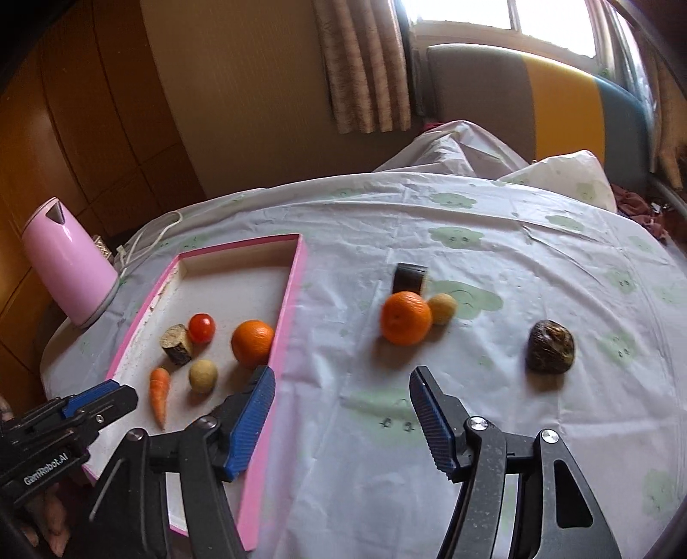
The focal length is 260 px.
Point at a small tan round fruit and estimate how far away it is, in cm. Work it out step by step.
Position in the image: (442, 305)
Edges: (440, 293), (447, 323)
Size in pixels = sqrt((447 - 440)**2 + (323 - 293)**2) = 31 px
Actual size ~ 2.5 cm
Depth = focal length * actual size / size in pixels = 260 * 2.5 / 31 = 21.0 cm
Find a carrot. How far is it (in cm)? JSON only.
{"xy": [158, 391], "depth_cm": 18.3}
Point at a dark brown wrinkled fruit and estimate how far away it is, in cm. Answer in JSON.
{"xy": [549, 344], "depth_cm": 14.9}
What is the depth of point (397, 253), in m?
0.282
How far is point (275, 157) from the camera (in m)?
1.257
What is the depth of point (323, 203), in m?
0.378
